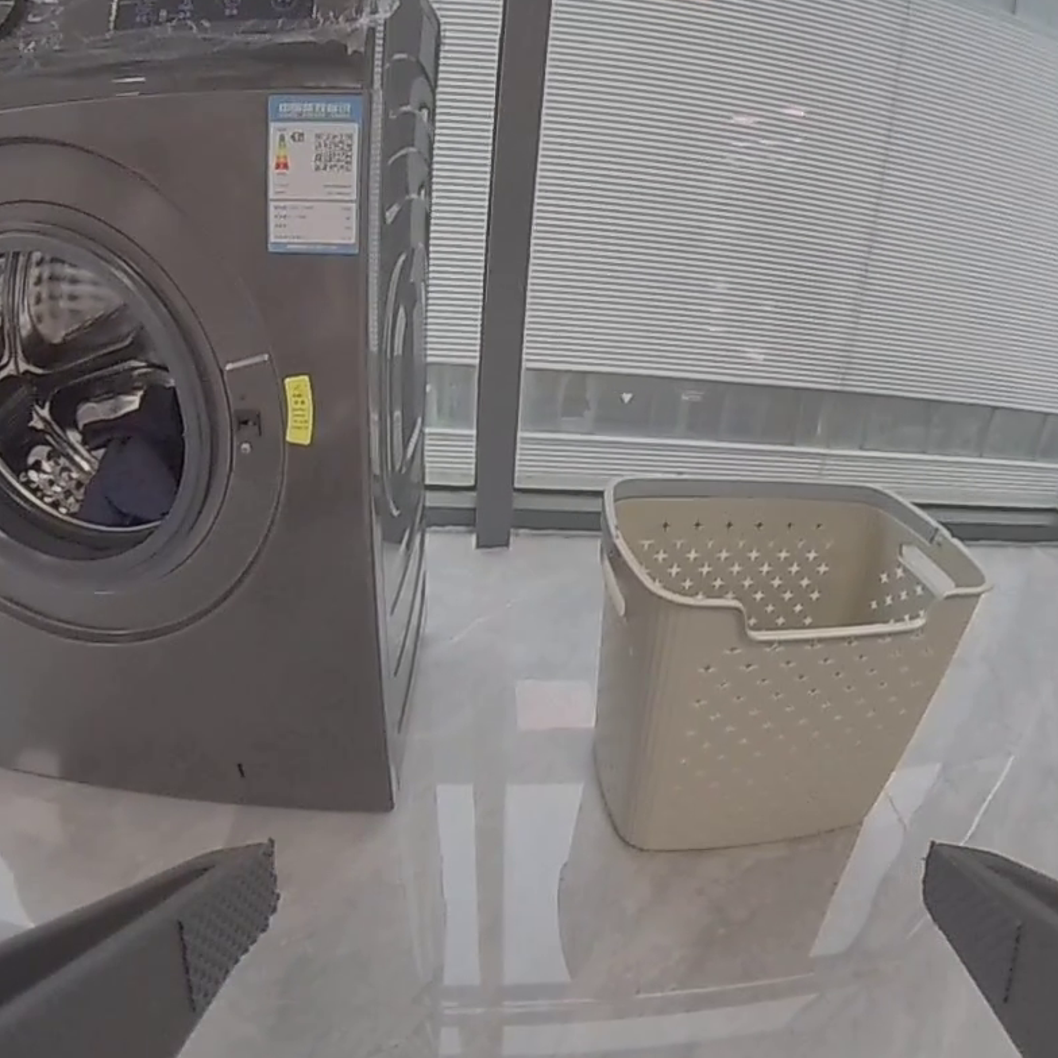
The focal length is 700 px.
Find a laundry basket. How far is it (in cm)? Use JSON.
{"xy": [769, 676], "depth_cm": 61.7}
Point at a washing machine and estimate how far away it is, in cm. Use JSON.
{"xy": [97, 622], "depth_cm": 58.7}
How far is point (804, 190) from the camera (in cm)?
121.1
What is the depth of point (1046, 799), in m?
0.811
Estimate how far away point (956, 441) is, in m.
1.512
